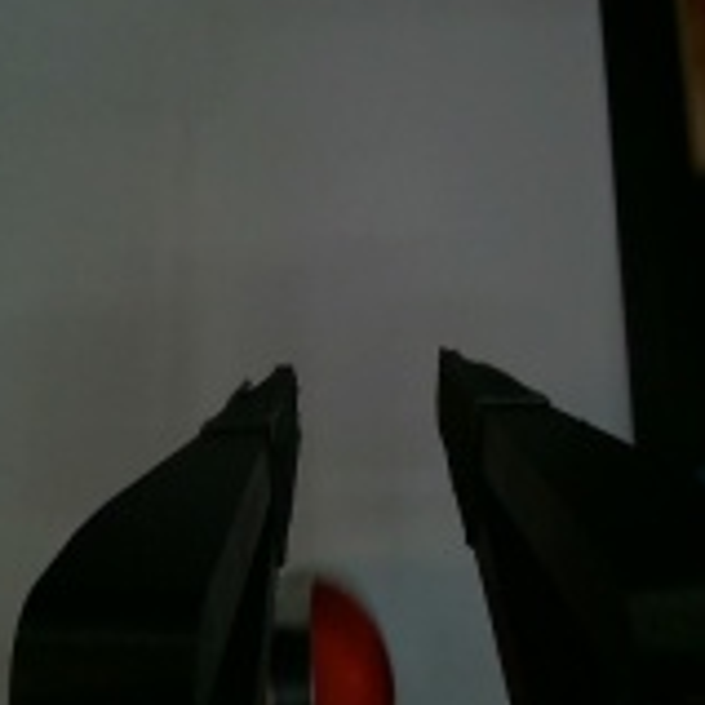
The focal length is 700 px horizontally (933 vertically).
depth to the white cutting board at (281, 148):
10.7 inches
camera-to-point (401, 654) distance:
9.6 inches
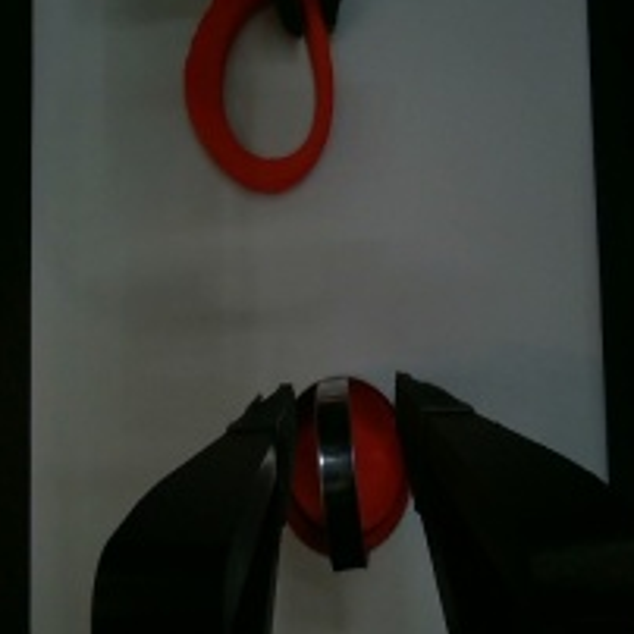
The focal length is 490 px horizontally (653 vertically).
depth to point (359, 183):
9.1 inches
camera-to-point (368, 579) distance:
8.5 inches
